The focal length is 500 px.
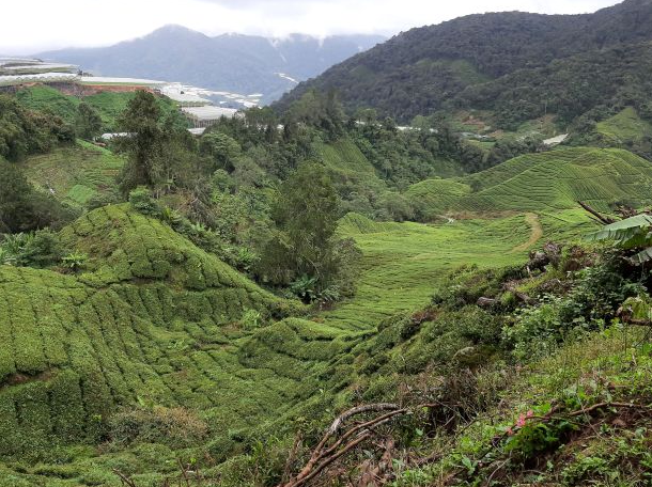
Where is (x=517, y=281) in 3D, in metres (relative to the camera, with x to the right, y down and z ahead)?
(4.29, 0.84, 11.21)

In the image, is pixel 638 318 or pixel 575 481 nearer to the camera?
pixel 575 481

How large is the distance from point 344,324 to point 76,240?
13526 mm

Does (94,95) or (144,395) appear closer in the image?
(144,395)

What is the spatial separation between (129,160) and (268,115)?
40.3 metres

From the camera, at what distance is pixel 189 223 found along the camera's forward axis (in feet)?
88.0

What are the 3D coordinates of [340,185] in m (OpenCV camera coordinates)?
(1.95, -7.99, 67.40)

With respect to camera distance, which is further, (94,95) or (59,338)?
(94,95)

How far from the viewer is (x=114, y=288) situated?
2025 cm

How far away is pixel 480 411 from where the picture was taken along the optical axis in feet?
16.3

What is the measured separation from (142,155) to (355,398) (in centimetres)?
2314

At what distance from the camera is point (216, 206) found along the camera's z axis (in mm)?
40194

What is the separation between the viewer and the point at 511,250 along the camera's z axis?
4077 centimetres

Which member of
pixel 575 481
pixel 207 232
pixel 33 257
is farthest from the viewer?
pixel 207 232

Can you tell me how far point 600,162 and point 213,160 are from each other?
52752mm

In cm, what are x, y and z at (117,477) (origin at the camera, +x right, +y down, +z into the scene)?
(-439, 491, 1072)

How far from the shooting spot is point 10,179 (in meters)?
30.0

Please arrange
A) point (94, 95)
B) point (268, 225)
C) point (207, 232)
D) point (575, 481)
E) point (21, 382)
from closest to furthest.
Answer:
1. point (575, 481)
2. point (21, 382)
3. point (207, 232)
4. point (268, 225)
5. point (94, 95)

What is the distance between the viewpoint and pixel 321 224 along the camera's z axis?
29.8 metres

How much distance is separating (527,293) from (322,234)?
69.7 feet

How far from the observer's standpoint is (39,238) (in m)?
21.7

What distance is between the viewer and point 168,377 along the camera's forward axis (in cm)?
1734

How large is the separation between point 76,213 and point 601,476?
3495 centimetres
